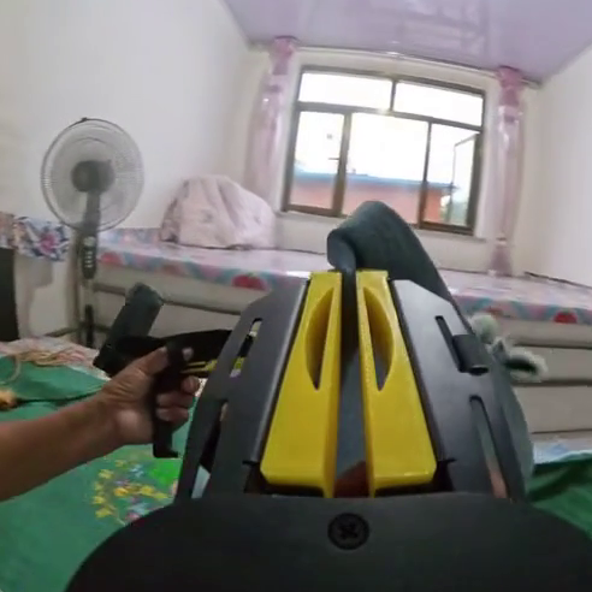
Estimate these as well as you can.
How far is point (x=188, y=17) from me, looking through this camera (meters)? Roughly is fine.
Roughly 2.43 meters.
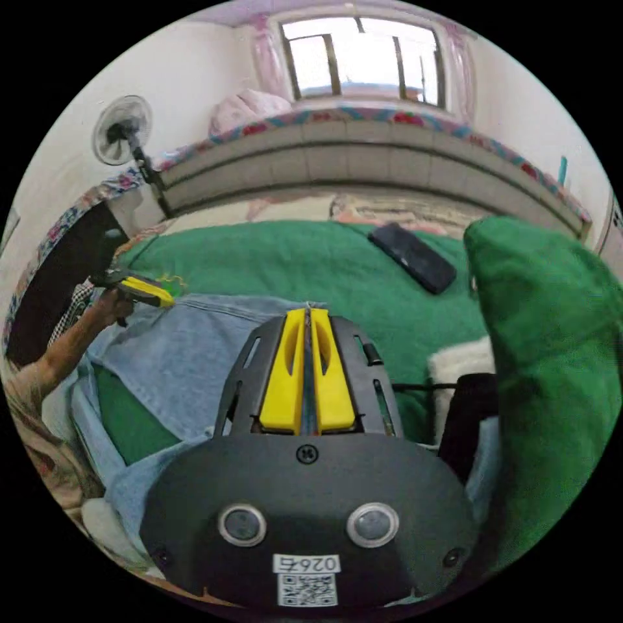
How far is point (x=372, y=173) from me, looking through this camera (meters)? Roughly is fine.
Roughly 0.97 meters.
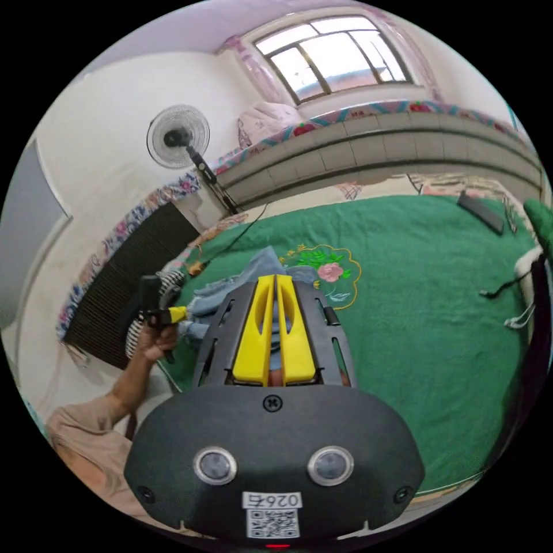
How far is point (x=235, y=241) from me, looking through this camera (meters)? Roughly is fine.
Roughly 0.94 meters.
